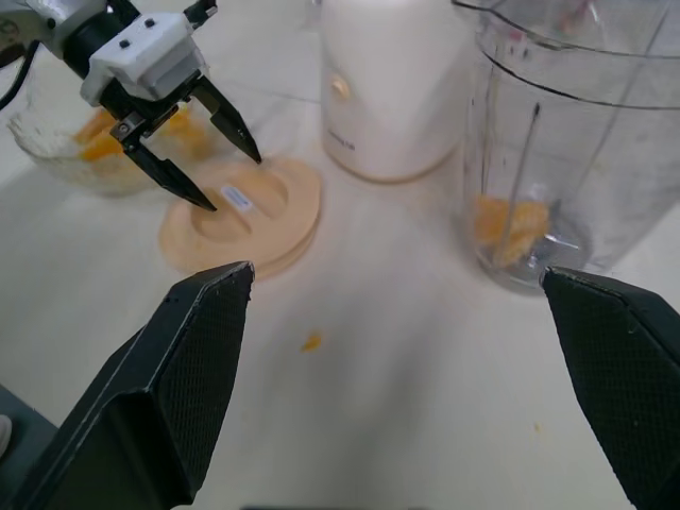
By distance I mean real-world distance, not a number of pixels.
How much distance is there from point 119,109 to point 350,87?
16.0cm

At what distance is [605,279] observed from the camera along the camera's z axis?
8.4 centimetres

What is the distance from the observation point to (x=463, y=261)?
31.5 cm

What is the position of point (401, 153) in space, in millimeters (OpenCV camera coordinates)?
(56, -89, 358)

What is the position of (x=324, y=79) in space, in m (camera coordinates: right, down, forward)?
(-0.009, -0.133, 0.311)

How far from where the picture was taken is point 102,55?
230 millimetres

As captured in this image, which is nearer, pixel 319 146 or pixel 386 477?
pixel 386 477

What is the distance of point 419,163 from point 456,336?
166 millimetres

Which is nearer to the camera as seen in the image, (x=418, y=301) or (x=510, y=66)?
(x=510, y=66)

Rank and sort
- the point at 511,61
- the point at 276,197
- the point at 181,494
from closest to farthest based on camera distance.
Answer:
the point at 181,494, the point at 511,61, the point at 276,197

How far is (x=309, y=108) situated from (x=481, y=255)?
265 millimetres

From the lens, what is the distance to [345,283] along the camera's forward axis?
31.3 centimetres

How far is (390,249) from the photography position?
330 mm

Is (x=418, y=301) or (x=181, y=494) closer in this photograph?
(x=181, y=494)

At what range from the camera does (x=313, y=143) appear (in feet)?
1.352

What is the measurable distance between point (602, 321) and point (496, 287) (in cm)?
22.7

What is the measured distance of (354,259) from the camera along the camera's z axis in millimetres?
326

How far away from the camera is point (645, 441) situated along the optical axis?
0.217ft

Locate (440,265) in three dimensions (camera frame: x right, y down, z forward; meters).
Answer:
(0.079, 0.007, 0.316)

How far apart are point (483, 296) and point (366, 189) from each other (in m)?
0.140

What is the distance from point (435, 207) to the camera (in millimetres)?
353

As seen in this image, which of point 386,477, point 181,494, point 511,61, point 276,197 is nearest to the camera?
point 181,494

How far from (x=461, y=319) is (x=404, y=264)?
0.201ft
